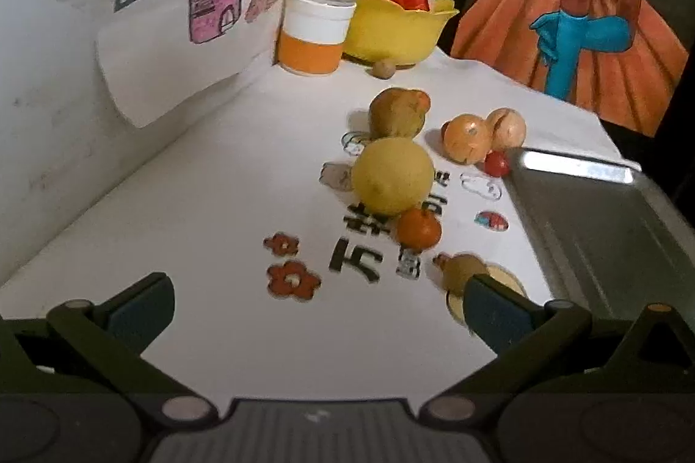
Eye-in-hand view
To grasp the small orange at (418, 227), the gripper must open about 3.0 cm.
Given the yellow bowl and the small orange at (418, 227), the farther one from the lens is the yellow bowl.
